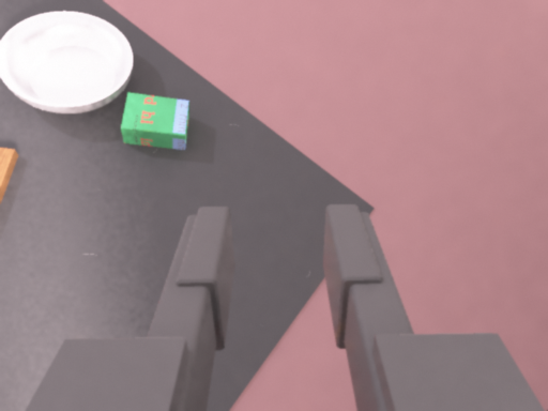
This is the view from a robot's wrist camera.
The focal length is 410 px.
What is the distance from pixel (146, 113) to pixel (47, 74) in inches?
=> 4.4 inches.
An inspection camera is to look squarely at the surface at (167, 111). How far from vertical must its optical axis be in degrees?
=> 0 degrees.
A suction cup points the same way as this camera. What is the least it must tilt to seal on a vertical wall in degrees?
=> 62 degrees.
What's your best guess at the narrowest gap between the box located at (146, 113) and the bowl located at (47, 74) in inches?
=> 0.3 inches.
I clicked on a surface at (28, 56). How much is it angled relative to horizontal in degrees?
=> 37 degrees.
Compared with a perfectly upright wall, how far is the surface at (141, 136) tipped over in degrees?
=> 0 degrees.
